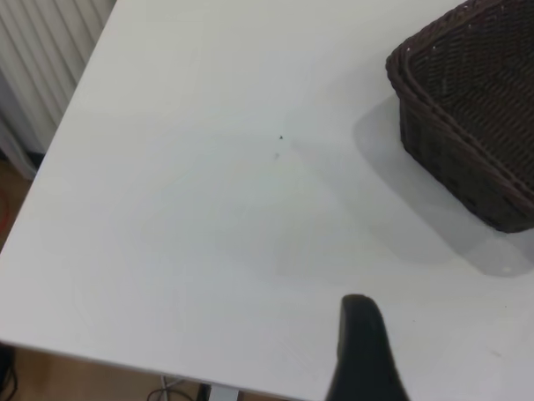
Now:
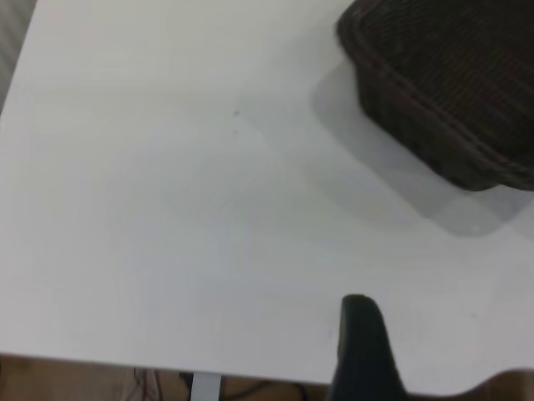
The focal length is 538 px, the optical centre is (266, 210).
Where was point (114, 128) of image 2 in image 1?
[164, 141]
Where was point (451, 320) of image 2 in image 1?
[477, 357]
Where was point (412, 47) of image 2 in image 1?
[456, 91]
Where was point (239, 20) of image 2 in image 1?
[291, 54]
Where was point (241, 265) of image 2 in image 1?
[271, 281]
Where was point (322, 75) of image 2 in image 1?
[366, 110]
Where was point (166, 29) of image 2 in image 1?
[223, 57]
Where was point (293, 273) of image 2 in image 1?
[322, 294]
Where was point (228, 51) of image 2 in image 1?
[278, 81]
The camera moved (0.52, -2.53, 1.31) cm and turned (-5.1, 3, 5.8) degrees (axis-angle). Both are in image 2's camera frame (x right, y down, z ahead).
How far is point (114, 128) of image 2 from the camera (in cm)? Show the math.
Same point in image 1: (164, 141)
Lens distortion: small
Corrected for the turn = (164, 141) rotated by (5.1, -3, -5.8) degrees = (124, 103)
Parallax in y = 103 - 128 = -25 px
Pixels from centre = 103 - 210 = -107 px
Depth = (focal length · move down - pixels from centre · move ahead) / parallax = (538 · (-2.53) - (-107) · 1.31) / (-25) = (-1361.14 - (-140.17)) / (-25) = -1220.97 / (-25) = 48.8 cm
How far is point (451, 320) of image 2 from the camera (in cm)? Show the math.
Same point in image 1: (477, 357)
Lens distortion: small
Corrected for the turn = (477, 357) rotated by (5.1, -3, -5.8) degrees = (452, 285)
Parallax in y = 285 - 320 = -35 px
Pixels from centre = 285 - 210 = 75 px
Depth = (focal length · move down - pixels from centre · move ahead) / parallax = (538 · (-2.53) - 75 · 1.31) / (-35) = (-1361.14 - 98.25) / (-35) = -1459.39 / (-35) = 41.7 cm
